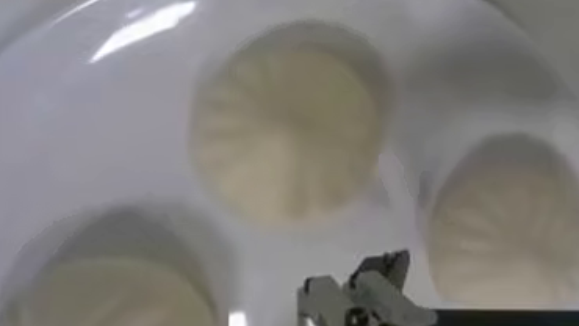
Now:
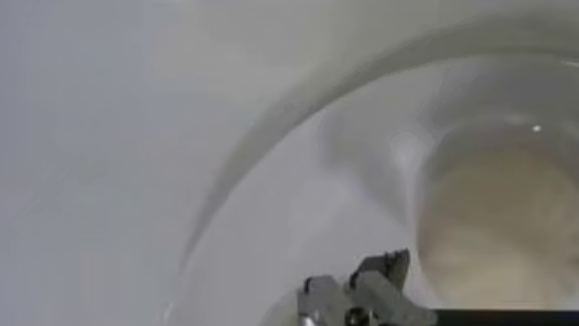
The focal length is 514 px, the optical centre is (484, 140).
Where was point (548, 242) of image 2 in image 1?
[340, 143]
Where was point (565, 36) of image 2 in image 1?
out of view
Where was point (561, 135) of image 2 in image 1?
[339, 34]
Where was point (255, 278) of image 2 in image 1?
out of view
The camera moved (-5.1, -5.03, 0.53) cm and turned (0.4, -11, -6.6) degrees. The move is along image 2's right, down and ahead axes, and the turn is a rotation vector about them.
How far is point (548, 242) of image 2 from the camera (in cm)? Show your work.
In image 1: (340, 143)
Lens distortion: small
Without the rotation = (340, 143) rotated by (-0.4, 11, 6.6) degrees = (442, 136)
Parallax in x = 442 - 548 = -106 px
Pixels from centre = 442 - 484 = -42 px
Depth = (focal length * move right - pixels from centre * move ahead) / parallax = (514 * (-5.1) - (-42) * 0.53) / (-106) = (-2621.4 - (-22.26)) / (-106) = -2599.14 / (-106) = 24.5 cm
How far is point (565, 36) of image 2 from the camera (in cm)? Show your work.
In image 1: out of view, so can't triangulate
Depth ≈ 25.8 cm
